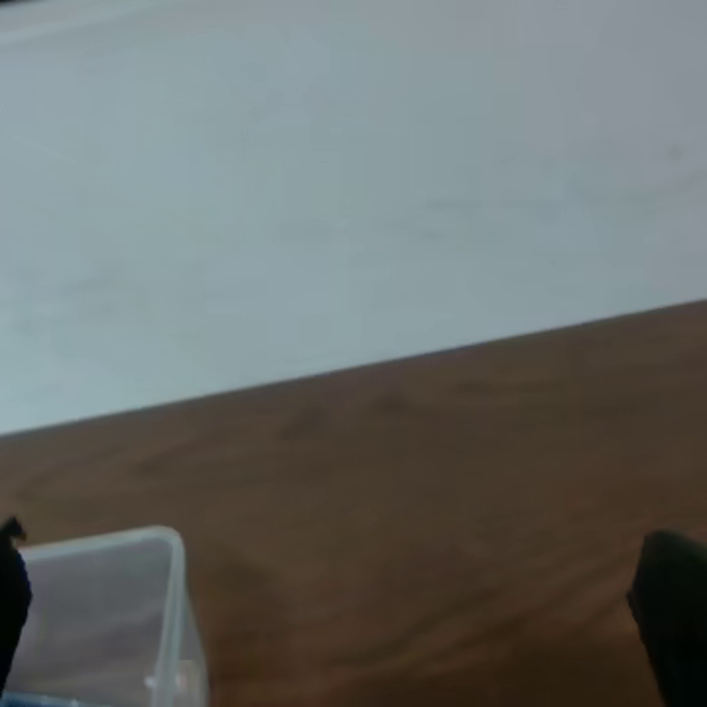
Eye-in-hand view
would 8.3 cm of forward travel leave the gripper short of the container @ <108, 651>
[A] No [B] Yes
[B] Yes

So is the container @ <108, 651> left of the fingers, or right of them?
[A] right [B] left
[B] left

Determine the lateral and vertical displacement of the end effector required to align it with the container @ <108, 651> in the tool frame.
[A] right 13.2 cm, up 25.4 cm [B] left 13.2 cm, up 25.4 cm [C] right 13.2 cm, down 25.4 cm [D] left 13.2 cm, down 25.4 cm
[D] left 13.2 cm, down 25.4 cm

